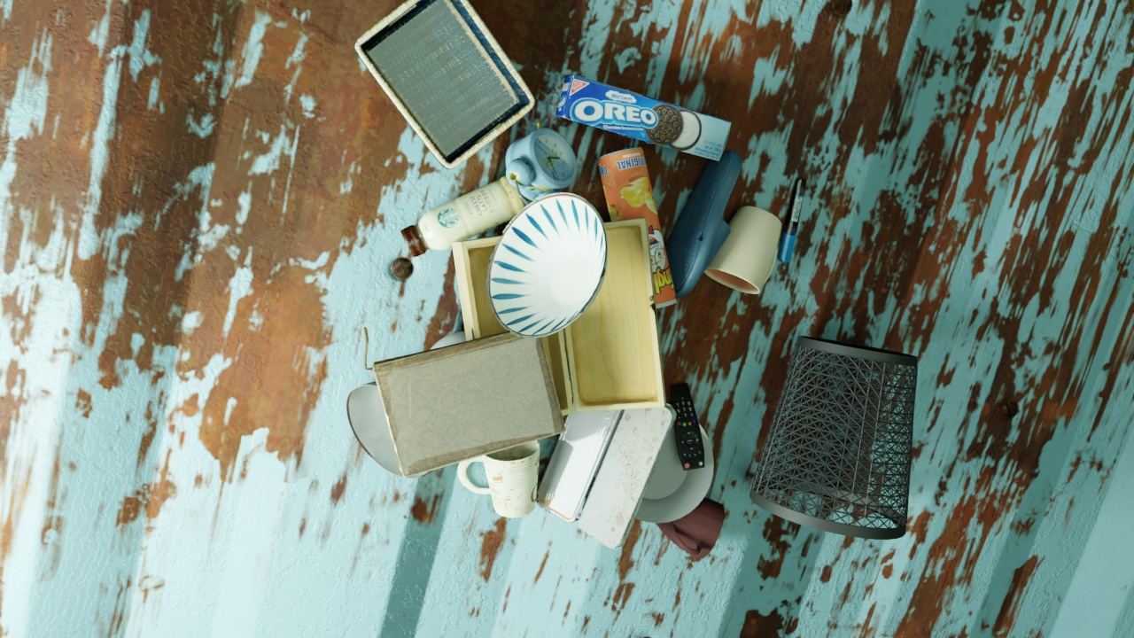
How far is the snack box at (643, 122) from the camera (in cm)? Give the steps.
Endpoints: (559, 95), (726, 143)
Physical size: about 23.0 cm
Apparent size = sqrt((726 - 559)^2 + (143 - 95)^2) = 174 px
Focal length: about 810 px
Depth = focal length * physical size / apparent size = 810 * 23.0 / 174 = 107.1 cm
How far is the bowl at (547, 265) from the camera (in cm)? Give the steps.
Endpoints: (547, 194), (547, 335)
Physical size: about 16.7 cm
Apparent size = 335 - 194 = 141 px
Depth = focal length * physical size / apparent size = 810 * 16.7 / 141 = 95.9 cm
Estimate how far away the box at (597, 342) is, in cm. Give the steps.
Endpoints: (465, 332), (655, 312)
Physical size: about 25.0 cm
Apparent size = sqrt((655 - 465)^2 + (332 - 312)^2) = 191 px
Depth = focal length * physical size / apparent size = 810 * 25.0 / 191 = 106.0 cm
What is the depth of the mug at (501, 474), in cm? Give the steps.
Endpoints: (456, 475), (538, 475)
Physical size: about 11.6 cm
Apparent size = 538 - 456 = 82 px
Depth = focal length * physical size / apparent size = 810 * 11.6 / 82 = 114.6 cm
